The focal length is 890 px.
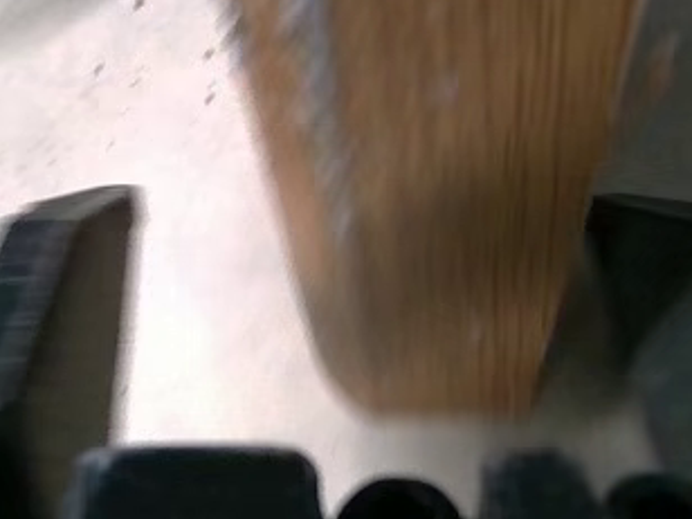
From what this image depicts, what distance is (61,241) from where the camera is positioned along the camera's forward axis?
7.9cm

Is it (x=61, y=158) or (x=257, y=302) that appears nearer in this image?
(x=257, y=302)

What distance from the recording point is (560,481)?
6.3cm

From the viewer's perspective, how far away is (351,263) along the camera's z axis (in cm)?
8.7

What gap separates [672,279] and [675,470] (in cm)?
1.9

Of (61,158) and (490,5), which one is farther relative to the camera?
(61,158)

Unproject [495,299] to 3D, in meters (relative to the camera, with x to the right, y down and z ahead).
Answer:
(0.015, 0.004, 0.090)

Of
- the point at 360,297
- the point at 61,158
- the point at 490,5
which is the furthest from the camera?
the point at 61,158

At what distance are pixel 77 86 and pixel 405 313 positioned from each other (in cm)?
12.2

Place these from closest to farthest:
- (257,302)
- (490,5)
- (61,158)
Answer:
(490,5) → (257,302) → (61,158)

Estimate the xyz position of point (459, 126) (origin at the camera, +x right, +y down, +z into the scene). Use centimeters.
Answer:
(0.9, -1.1, 7.1)

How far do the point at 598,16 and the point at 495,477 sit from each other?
3.4 centimetres

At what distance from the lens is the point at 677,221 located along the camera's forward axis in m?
0.091

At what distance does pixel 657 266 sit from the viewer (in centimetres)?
9.5

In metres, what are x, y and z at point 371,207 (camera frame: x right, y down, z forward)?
(0.002, -0.005, 0.079)

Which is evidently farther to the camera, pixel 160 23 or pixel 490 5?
pixel 160 23

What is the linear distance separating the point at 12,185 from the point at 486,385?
0.120 m

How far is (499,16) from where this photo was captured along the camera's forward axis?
65 mm

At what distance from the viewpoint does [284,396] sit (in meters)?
0.119

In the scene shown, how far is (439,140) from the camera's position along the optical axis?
72 millimetres

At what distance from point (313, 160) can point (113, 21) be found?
0.135 m

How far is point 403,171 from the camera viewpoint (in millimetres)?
75
